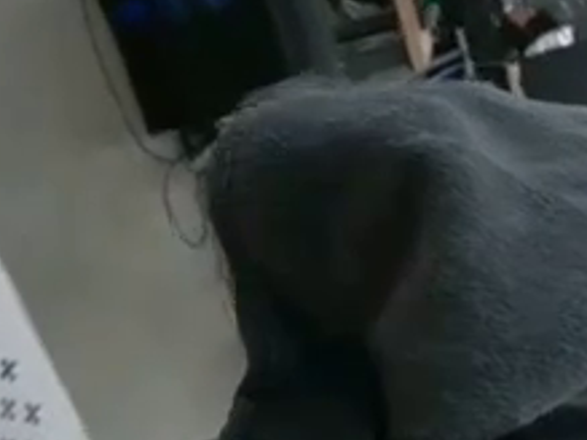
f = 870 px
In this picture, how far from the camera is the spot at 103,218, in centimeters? 237.6 centimeters.
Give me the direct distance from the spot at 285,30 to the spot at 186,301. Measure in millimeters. 886 millimeters.
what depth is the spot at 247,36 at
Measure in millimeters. 2500 millimeters.
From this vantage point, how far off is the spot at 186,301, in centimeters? 273.1 centimeters.
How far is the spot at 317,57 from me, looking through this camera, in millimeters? 2659 millimeters.
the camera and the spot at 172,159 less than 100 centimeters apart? No.
